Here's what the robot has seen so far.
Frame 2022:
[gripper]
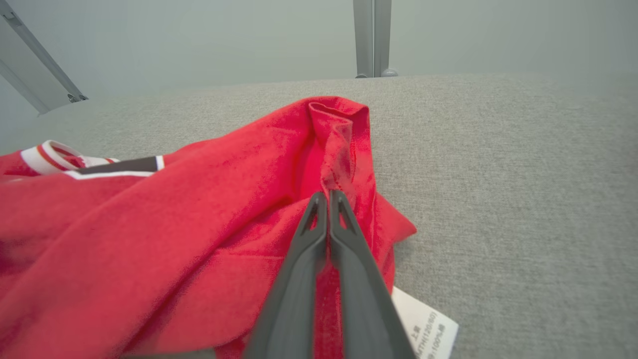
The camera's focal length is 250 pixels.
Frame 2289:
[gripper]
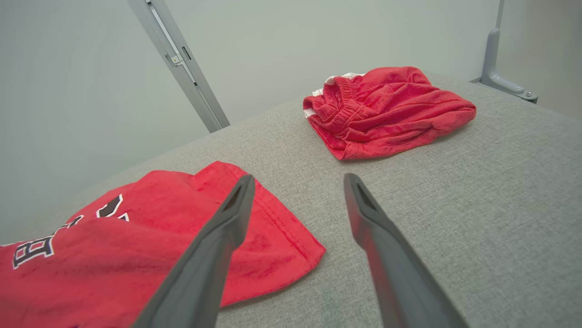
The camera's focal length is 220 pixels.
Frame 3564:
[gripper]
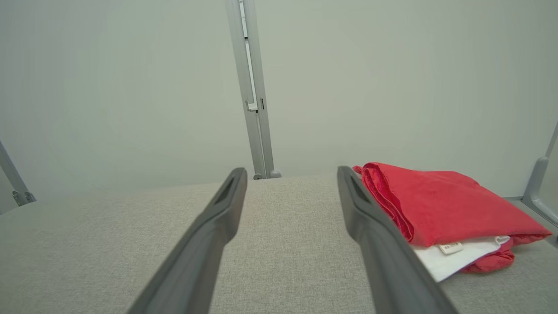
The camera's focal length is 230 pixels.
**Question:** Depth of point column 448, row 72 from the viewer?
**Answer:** About 59.8 cm

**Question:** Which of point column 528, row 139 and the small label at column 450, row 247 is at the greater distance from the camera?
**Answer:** Point column 528, row 139

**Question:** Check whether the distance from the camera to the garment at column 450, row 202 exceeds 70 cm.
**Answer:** No

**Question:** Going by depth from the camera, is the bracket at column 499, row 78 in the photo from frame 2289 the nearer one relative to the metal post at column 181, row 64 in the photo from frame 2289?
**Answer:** No

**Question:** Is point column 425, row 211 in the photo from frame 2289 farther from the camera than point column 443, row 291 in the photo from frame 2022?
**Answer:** Yes

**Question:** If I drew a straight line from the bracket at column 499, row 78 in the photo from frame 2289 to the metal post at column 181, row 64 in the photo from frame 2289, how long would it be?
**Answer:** About 108.1 cm

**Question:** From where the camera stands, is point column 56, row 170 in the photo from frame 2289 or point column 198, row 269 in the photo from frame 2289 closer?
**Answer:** Point column 198, row 269 in the photo from frame 2289

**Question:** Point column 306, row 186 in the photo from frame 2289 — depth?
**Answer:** About 22.9 cm

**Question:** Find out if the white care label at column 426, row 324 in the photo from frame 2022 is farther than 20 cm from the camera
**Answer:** No

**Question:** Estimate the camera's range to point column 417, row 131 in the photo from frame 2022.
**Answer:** About 19.1 cm

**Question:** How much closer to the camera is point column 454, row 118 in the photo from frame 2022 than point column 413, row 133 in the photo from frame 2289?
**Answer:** 3.0 cm

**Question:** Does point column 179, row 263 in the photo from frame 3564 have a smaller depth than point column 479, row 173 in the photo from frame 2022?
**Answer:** Yes

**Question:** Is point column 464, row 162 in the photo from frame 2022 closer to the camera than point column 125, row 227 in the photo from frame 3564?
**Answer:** Yes

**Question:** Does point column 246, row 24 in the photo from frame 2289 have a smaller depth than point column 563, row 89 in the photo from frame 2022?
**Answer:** No

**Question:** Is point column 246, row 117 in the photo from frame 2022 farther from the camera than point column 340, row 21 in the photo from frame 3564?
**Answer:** No

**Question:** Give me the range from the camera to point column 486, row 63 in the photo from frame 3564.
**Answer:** About 58.5 cm

